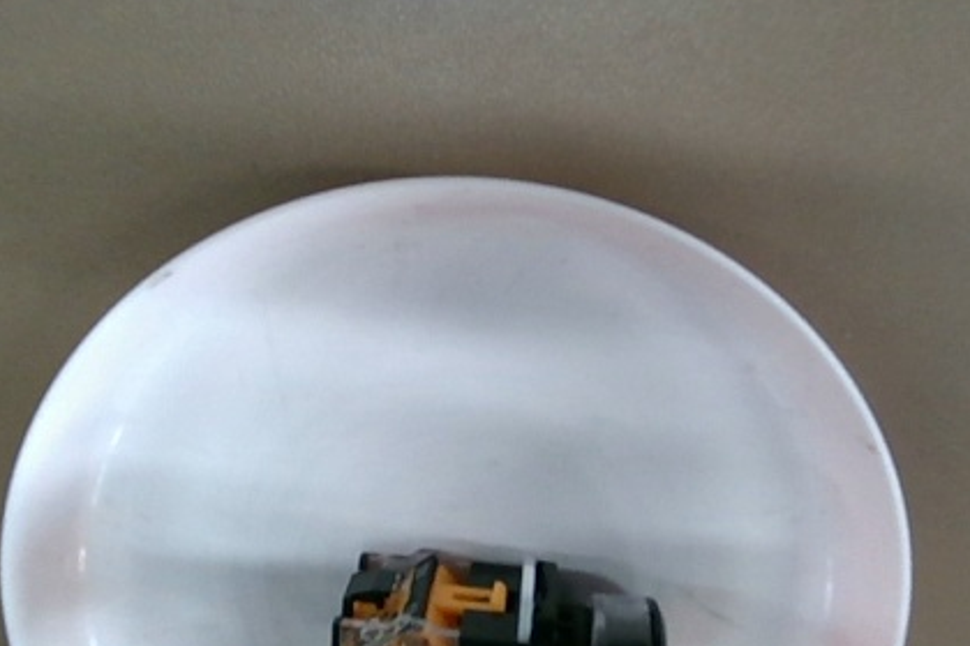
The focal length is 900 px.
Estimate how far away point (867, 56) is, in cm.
16.8
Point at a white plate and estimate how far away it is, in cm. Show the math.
Position in the image: (453, 363)
Opposite edges: (3, 556), (906, 556)
Apparent size = 906 - 3 = 903 px
Real size: about 18.0 cm
Distance = focal length * real size / apparent size = 900 * 18.0 / 903 = 17.9 cm
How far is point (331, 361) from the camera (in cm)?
18.2
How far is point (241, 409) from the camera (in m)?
0.184
